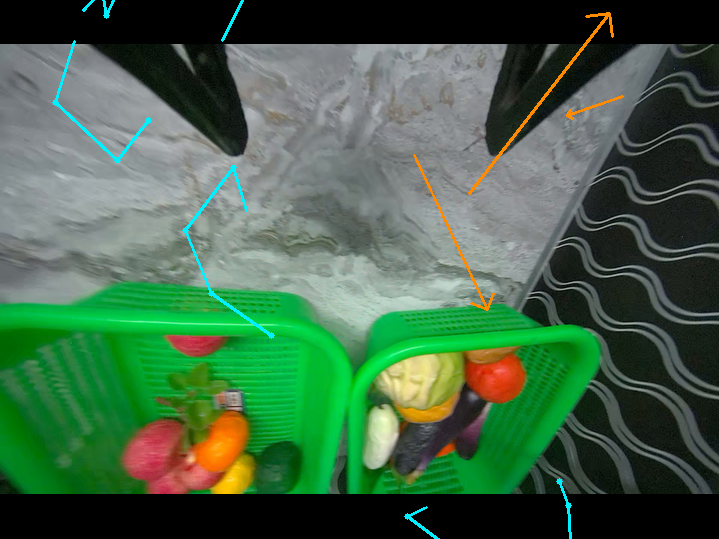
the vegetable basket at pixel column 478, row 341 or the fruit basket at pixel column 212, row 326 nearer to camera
the fruit basket
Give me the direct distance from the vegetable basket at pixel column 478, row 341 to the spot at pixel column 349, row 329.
149 millimeters
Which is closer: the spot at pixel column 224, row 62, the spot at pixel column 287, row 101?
the spot at pixel column 224, row 62
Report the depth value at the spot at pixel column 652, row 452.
243 millimeters
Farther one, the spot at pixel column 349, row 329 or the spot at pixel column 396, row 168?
the spot at pixel column 349, row 329
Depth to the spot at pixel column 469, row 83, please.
207 millimeters
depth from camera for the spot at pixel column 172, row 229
226 millimeters
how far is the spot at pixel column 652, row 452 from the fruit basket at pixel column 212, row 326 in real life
408 millimeters
